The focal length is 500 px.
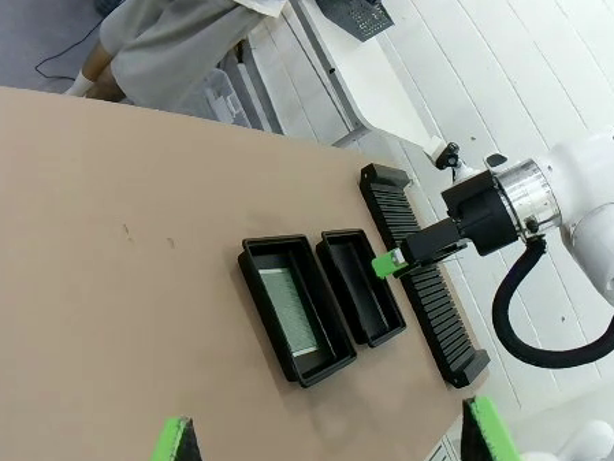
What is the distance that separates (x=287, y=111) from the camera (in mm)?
2523

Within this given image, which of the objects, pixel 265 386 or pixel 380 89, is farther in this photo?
pixel 380 89

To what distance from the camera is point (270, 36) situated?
102.35 inches

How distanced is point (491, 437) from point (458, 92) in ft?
6.915

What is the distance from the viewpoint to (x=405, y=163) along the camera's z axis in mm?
2135

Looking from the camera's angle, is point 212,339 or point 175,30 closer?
point 212,339

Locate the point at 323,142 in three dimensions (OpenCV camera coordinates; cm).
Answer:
(7.7, -43.0, 240.4)

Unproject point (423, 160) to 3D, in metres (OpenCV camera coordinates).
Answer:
(0.498, -0.306, 2.088)

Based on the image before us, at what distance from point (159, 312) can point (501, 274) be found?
5.732 feet

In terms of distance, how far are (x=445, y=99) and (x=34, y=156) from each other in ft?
6.254

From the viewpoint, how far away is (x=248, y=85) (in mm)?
2576

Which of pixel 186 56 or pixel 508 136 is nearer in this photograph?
pixel 186 56

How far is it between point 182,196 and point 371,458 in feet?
1.378

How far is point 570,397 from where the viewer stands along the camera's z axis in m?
1.783

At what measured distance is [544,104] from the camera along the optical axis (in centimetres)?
180.7

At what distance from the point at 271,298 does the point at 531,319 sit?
1.623 m

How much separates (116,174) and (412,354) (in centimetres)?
58.0

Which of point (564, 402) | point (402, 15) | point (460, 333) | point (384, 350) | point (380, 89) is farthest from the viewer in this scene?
point (402, 15)

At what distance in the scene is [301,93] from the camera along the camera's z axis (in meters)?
2.484

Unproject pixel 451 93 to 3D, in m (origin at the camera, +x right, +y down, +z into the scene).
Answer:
(0.619, -0.602, 2.034)

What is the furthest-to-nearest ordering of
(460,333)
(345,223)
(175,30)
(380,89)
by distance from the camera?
(380,89) → (175,30) → (460,333) → (345,223)

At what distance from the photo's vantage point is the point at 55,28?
1.705m

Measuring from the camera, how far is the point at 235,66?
263.0 centimetres
